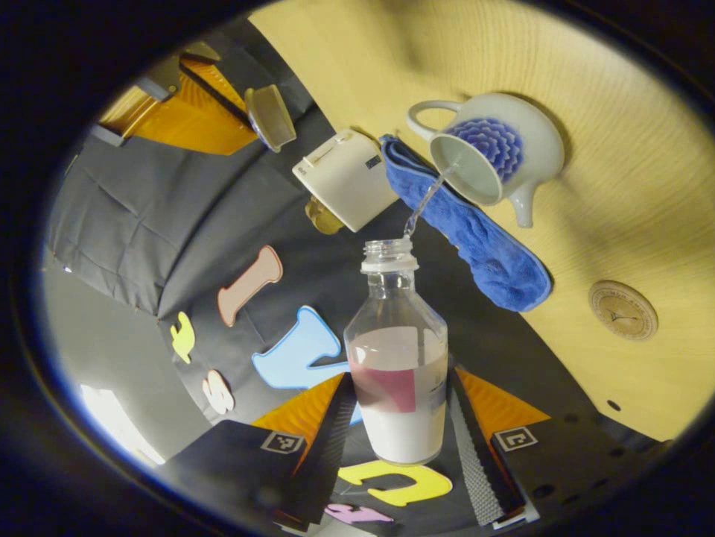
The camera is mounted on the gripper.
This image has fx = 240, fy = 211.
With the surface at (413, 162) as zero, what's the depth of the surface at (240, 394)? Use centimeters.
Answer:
The gap is 34.5 centimeters.
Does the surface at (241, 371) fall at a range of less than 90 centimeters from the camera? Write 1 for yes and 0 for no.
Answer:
1
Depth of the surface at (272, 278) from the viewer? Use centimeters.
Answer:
The surface at (272, 278) sits about 65.7 centimeters away.
